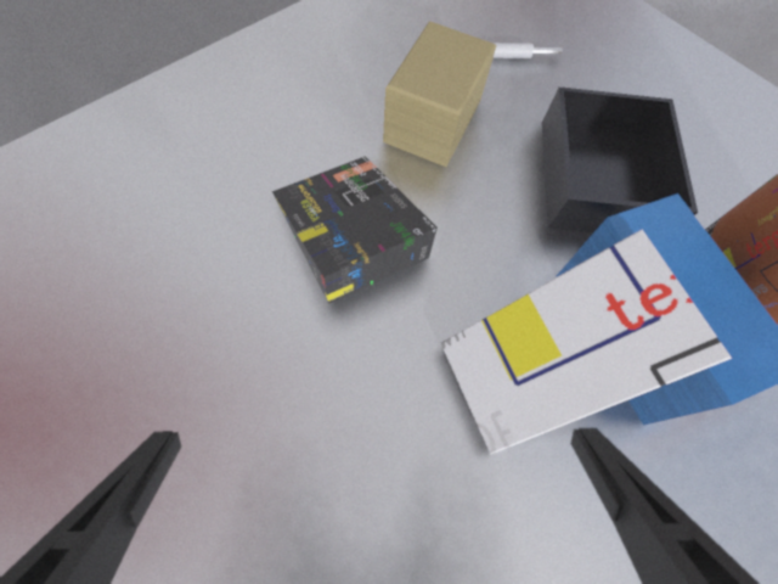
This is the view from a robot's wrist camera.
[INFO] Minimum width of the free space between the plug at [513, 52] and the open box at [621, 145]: 4.6 cm
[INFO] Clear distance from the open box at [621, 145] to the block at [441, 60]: 3.4 cm
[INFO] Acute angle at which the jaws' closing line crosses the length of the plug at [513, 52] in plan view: 2°
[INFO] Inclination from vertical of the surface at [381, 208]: 68°
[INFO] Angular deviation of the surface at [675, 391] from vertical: 0°
